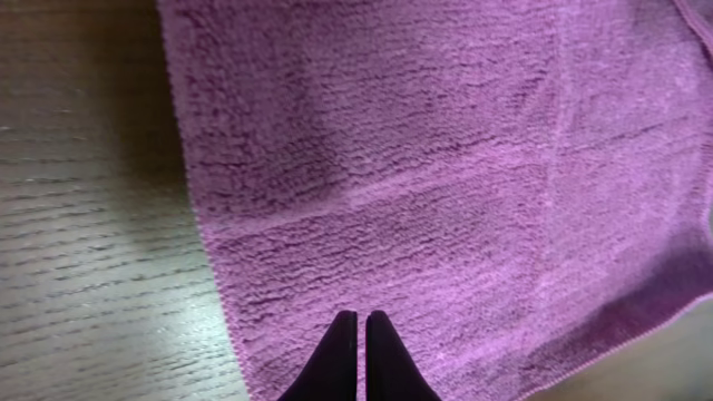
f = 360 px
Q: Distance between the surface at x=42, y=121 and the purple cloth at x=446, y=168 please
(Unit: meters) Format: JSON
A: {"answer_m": 0.122}
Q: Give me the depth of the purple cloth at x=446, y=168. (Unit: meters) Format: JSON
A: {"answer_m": 0.138}
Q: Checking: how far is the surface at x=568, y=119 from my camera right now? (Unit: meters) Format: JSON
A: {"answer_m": 0.158}
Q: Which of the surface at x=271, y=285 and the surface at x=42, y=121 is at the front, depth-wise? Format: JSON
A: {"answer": "surface at x=42, y=121"}
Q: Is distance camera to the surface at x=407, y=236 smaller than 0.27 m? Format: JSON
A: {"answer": true}
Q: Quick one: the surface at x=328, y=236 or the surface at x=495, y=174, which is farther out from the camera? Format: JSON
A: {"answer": "surface at x=495, y=174"}
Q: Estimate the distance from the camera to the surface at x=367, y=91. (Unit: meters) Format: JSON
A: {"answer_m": 0.117}
